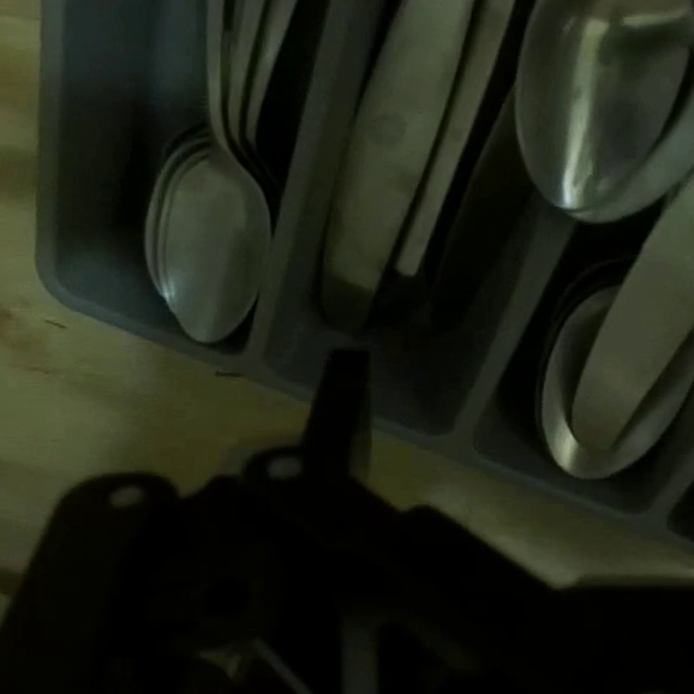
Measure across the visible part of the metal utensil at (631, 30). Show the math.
Actual span ≈ 3.5 cm
Opposite edges: (528, 25), (690, 33)
Span in pixels = √((690 − 528)² + (33 − 25)²) = 162 px
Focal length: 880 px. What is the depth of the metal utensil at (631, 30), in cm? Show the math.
Distance from the camera = focal length × actual span ÷ span in pixels = 880 × 3.5 ÷ 162 = 19.0 cm
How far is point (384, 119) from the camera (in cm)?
22.6
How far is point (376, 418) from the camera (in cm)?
25.6
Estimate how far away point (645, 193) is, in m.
0.209
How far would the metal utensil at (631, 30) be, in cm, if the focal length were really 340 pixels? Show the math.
Distance from the camera = focal length × actual span ÷ span in pixels = 340 × 3.5 ÷ 162 = 7.3 cm
